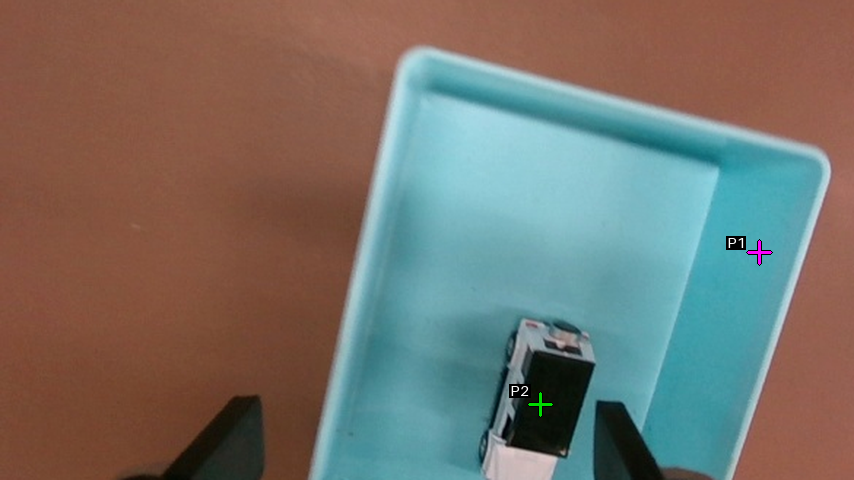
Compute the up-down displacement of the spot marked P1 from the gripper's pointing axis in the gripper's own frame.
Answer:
up 1.2 cm
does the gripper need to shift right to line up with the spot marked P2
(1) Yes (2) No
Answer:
1
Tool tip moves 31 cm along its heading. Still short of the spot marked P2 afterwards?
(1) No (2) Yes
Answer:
1
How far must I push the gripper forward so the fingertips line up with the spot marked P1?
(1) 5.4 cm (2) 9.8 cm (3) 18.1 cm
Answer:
3
